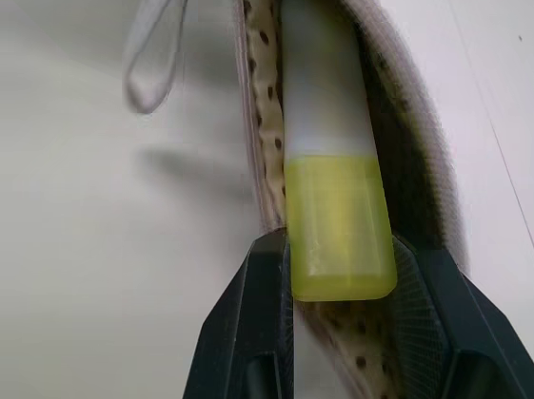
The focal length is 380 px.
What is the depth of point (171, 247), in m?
0.13
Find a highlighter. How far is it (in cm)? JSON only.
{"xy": [335, 195], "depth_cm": 9.1}
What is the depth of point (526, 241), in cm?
28.9
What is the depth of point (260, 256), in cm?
8.1
